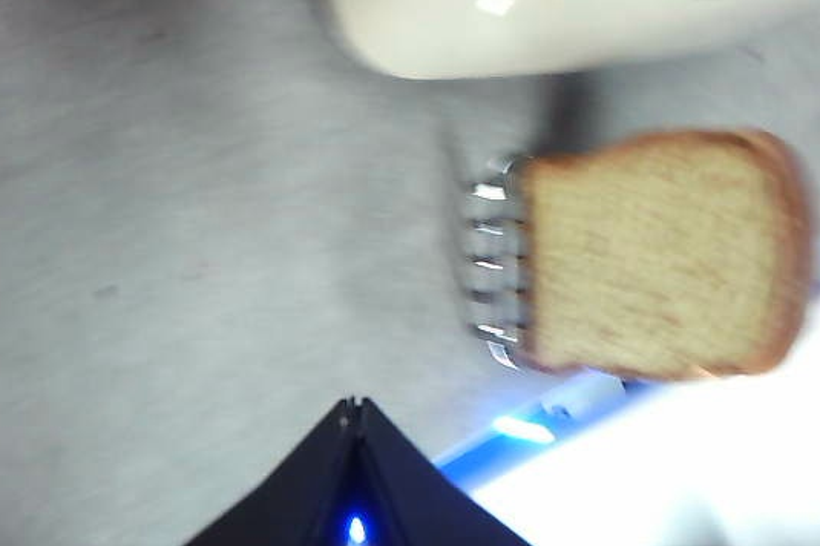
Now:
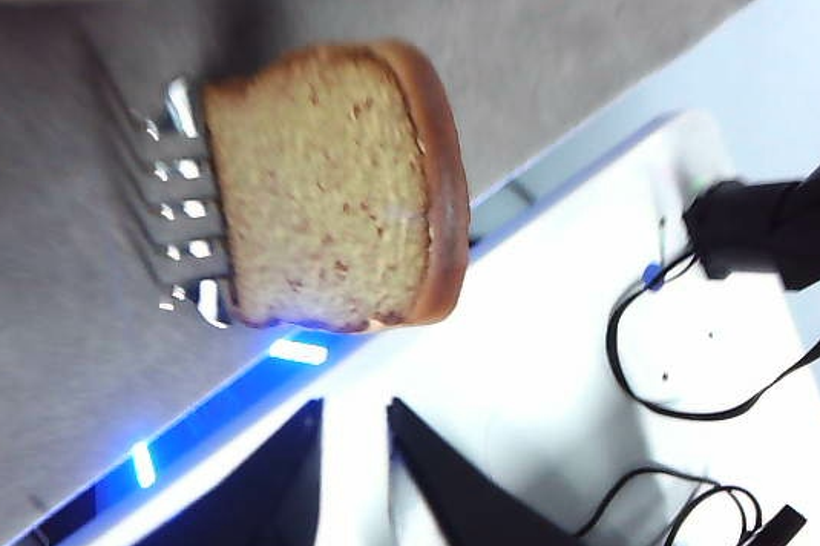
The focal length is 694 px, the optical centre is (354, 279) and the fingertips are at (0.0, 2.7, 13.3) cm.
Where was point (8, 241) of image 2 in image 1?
[366, 273]
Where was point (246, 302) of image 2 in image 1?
[540, 348]
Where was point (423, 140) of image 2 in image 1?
[801, 218]
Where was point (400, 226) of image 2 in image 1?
[758, 291]
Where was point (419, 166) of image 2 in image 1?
[790, 240]
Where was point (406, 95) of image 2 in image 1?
[784, 178]
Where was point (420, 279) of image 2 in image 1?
[777, 340]
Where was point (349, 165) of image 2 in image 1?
[701, 235]
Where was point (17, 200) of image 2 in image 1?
[377, 240]
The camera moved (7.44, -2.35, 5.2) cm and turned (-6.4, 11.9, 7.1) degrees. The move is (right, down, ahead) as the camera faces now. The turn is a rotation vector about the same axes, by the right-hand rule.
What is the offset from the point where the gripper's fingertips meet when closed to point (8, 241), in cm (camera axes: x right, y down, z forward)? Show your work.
Match in image 1: (366, 273)
Lens distortion: small
Without the rotation = (366, 273) rotated by (6.4, -11.9, -7.1) degrees = (214, 202)
Disparity in x = 214 - 8 = 206 px
Pixels from centre = 214 - 354 = -140 px
Depth = (focal length * move right - pixels from centre * move ahead) / disparity = (694 * 7.44 - (-140) * 5.2) / 206 = (5163.36 - (-728)) / 206 = 5891.36 / 206 = 28.6 cm
Right of the camera = (x - centre x) * depth / focal length = (8 - 354) * 28.6 / 694 = -14.3 cm
Down from the camera = (y - centre y) * depth / focal length = (241 - 279) * 28.6 / 694 = -1.6 cm
From the fingertips = (right, down, depth) - fingertips = (-14.3, -1.6, 28.6) - (0.0, 2.7, 13.3) = (-14.3, -4.3, 15.3) cm
Between the fingers? no
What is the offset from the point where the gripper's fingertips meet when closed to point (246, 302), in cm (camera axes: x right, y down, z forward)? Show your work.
Match in image 1: (540, 348)
Lens distortion: small
Without the rotation = (540, 348) rotated by (6.4, -11.9, -7.1) degrees = (394, 255)
Disparity in x = 394 - 246 = 148 px
Pixels from centre = 394 - 354 = 40 px
Depth = (focal length * move right - pixels from centre * move ahead) / disparity = (694 * 7.44 - 40 * 5.2) / 148 = (5163.36 - 208) / 148 = 4955.36 / 148 = 33.5 cm
Right of the camera = (x - centre x) * depth / focal length = (246 - 354) * 33.5 / 694 = -5.2 cm
Down from the camera = (y - centre y) * depth / focal length = (302 - 279) * 33.5 / 694 = 1.1 cm
From the fingertips = (right, down, depth) - fingertips = (-5.2, 1.1, 33.5) - (0.0, 2.7, 13.3) = (-5.2, -1.6, 20.2) cm
Between the fingers? no
